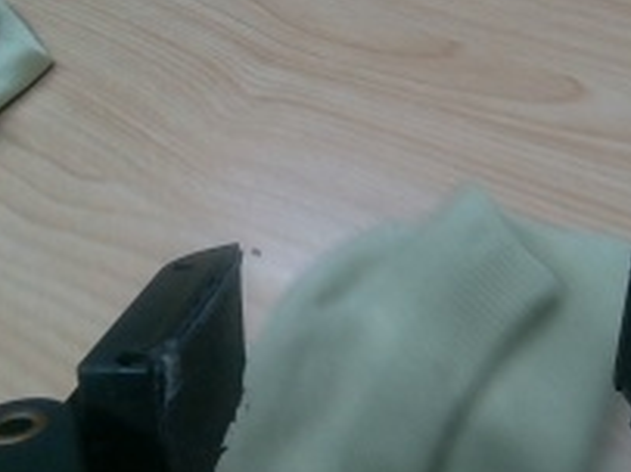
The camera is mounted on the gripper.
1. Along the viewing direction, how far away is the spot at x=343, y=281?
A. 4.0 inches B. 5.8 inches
B
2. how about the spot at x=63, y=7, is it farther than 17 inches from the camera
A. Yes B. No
B
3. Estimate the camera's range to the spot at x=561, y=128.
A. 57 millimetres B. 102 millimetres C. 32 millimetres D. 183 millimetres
D
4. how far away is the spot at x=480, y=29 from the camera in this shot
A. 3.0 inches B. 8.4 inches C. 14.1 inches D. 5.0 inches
B
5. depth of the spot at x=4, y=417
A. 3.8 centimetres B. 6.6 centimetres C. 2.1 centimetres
B
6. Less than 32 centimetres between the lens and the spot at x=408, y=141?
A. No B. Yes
B
